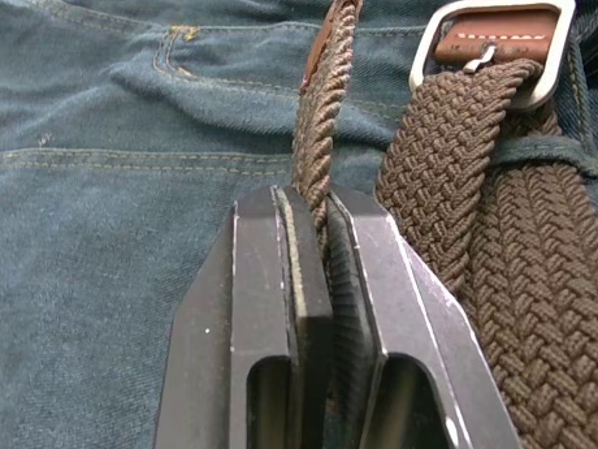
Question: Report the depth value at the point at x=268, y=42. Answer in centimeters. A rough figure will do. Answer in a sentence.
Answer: Along the camera's viewing axis, the point at x=268, y=42 is 22 centimeters out.

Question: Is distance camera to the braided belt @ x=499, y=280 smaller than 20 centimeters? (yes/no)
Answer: Yes.

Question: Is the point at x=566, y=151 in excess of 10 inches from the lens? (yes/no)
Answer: No.

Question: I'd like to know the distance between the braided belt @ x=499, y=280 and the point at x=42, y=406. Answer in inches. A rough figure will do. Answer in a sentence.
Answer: The segment joining the braided belt @ x=499, y=280 and the point at x=42, y=406 has a length of 5 inches.

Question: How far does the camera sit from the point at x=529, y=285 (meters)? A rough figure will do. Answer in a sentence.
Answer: The point at x=529, y=285 has a depth from the camera of 0.10 meters.

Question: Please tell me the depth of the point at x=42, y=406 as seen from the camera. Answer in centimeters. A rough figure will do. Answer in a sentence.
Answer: The camera is separated from the point at x=42, y=406 by 15 centimeters.

